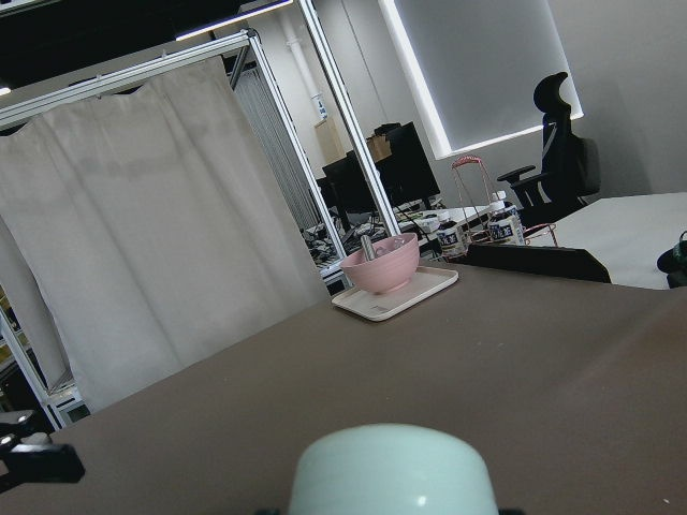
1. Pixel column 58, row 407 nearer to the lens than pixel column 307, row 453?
No
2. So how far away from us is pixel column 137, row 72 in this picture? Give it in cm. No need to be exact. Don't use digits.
One hundred seventy-eight centimetres
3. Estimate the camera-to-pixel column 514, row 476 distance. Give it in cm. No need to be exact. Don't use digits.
Forty-five centimetres
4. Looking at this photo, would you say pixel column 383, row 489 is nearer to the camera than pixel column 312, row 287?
Yes
